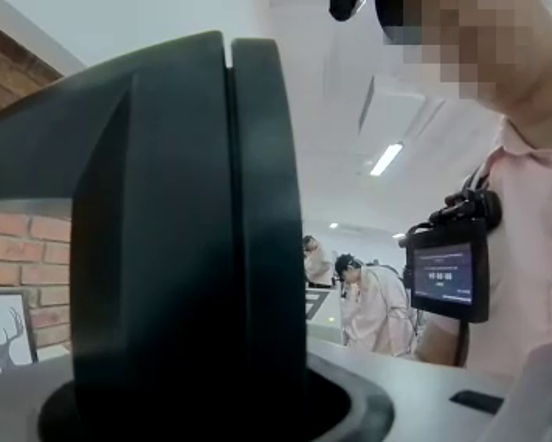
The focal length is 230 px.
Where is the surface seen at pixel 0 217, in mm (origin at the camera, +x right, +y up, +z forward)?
(-546, 4, 267)

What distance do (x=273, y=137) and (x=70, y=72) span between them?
0.555m

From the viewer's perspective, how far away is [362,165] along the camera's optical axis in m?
3.853

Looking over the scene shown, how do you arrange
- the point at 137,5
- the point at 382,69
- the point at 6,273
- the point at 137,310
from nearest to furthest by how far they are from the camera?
the point at 137,310
the point at 6,273
the point at 137,5
the point at 382,69

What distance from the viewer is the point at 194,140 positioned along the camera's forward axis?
0.059 metres

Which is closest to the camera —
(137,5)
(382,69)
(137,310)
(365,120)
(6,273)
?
(137,310)

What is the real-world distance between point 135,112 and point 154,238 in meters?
0.039

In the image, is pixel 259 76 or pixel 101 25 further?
pixel 101 25

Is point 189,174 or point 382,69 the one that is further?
point 382,69

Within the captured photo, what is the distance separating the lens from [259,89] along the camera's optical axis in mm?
63

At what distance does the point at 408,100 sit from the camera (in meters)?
2.272

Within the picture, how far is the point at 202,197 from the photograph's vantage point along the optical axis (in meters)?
0.057

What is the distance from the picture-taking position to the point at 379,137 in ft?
10.214

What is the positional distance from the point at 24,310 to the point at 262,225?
2.030 feet

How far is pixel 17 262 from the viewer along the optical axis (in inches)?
12.28

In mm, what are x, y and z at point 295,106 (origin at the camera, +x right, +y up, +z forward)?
(275, 1368, 2696)

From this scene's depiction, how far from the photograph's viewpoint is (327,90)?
2455mm

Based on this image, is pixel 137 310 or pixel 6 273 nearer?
pixel 137 310

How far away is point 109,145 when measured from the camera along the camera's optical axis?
5.5 cm

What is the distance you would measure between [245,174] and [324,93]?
2.884 m

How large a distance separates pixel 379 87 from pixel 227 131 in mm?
2818

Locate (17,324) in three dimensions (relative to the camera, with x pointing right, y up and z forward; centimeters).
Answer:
(-52.5, -23.4, 27.8)

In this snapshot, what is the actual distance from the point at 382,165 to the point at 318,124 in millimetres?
1400
